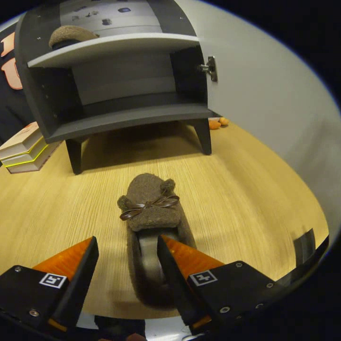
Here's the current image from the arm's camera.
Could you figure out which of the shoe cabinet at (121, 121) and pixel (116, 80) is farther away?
pixel (116, 80)
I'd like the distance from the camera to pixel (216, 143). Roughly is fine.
approximately 399 millimeters
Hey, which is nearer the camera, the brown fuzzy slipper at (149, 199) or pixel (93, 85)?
the brown fuzzy slipper at (149, 199)
